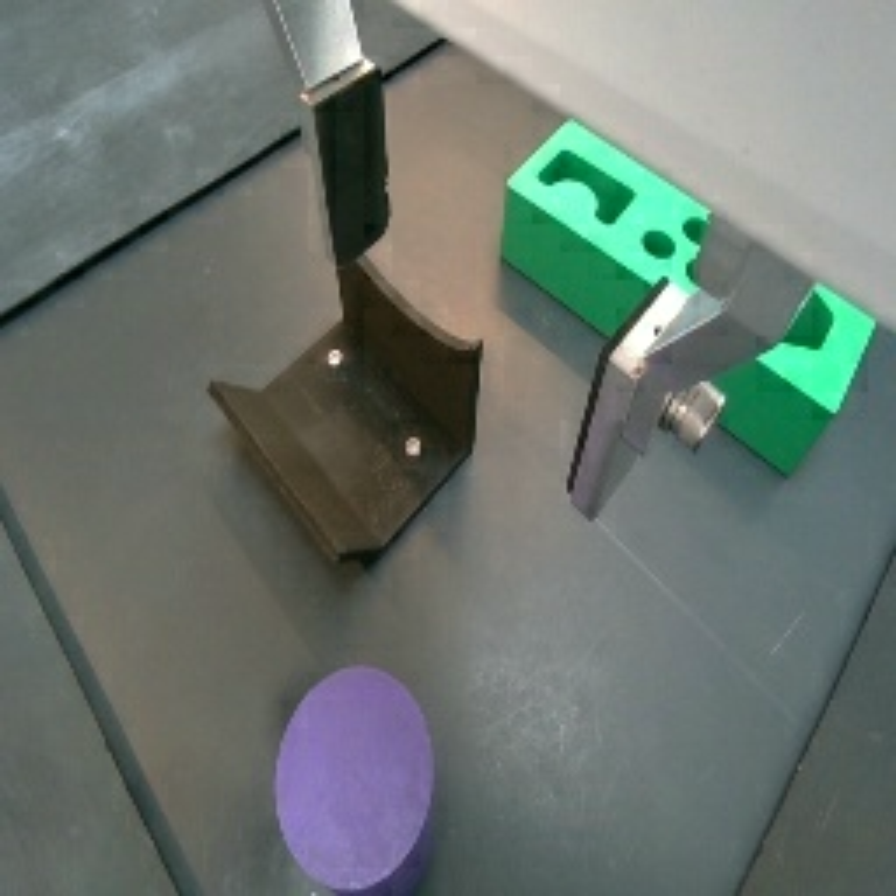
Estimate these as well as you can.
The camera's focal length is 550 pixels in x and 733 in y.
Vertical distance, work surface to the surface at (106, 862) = 0.026 meters
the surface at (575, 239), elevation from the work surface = 0.045 meters
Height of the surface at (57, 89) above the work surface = 0.065 meters
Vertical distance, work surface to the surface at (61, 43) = 0.079 meters
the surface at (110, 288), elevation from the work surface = 0.000 meters
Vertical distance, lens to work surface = 0.286 meters
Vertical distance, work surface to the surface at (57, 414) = 0.000 meters
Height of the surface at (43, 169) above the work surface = 0.042 meters
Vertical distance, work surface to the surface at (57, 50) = 0.077 meters
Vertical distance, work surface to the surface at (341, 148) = 0.199 meters
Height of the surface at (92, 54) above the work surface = 0.071 meters
